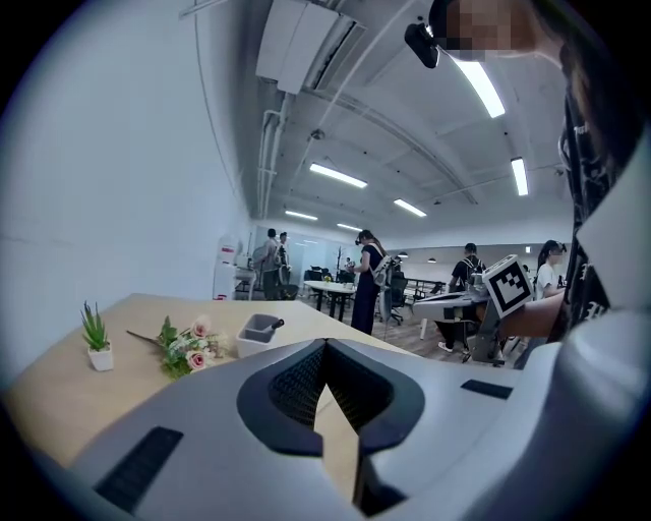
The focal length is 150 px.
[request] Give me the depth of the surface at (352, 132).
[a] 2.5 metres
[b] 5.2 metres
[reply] a
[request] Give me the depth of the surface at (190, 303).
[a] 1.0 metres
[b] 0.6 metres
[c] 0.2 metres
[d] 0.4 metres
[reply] b
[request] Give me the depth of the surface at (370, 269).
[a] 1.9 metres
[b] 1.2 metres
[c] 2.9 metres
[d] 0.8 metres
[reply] a
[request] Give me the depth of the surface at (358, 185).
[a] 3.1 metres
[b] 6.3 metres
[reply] a
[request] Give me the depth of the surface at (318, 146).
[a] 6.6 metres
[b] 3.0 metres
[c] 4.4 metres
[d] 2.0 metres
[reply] b
